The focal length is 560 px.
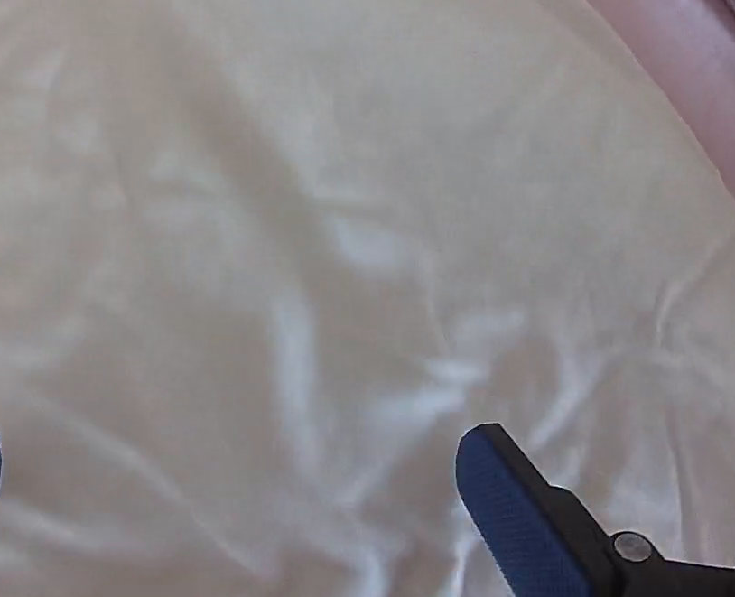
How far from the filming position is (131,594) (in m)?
0.126

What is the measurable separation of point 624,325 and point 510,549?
11.3 cm

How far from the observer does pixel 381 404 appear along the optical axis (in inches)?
6.04

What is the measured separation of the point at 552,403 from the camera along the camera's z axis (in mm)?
167

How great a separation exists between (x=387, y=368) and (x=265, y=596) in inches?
2.80

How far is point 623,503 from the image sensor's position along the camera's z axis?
0.167 m

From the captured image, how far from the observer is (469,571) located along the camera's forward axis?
5.96 inches

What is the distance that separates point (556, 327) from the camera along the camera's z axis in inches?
6.79

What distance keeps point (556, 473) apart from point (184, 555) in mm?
112

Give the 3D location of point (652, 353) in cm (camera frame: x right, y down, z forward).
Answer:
(10.3, 2.0, 18.2)

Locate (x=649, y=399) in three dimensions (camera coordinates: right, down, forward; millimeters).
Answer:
(101, 36, 178)

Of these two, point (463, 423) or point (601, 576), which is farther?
point (463, 423)

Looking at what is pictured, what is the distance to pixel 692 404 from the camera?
182mm

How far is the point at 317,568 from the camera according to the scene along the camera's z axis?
140 millimetres

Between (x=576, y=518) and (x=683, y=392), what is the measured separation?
0.429ft

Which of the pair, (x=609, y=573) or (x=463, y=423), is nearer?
(x=609, y=573)

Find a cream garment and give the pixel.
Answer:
[234, 144]
